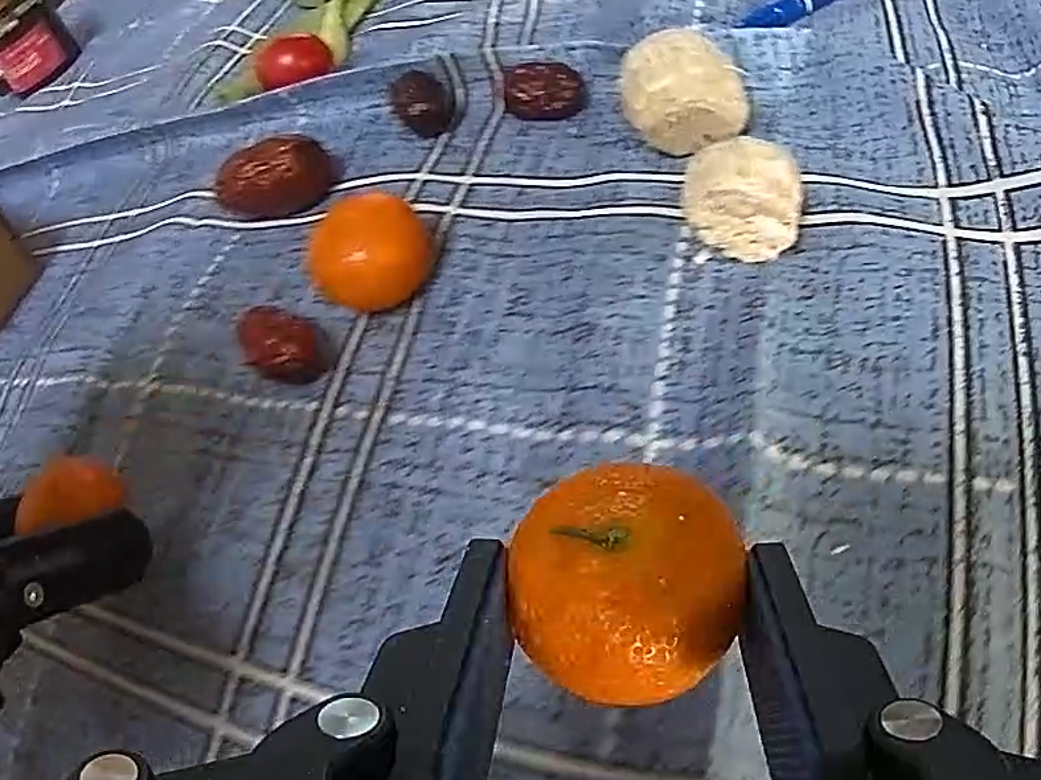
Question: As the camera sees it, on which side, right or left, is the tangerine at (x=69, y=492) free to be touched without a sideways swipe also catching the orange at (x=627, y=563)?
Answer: Left

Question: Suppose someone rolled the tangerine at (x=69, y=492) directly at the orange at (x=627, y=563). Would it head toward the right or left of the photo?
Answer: Right

